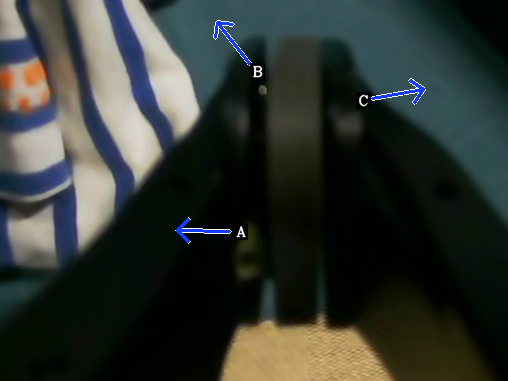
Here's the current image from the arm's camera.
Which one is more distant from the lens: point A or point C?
Point C.

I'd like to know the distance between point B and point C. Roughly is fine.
Roughly 3 inches.

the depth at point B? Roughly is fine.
Roughly 8 inches.

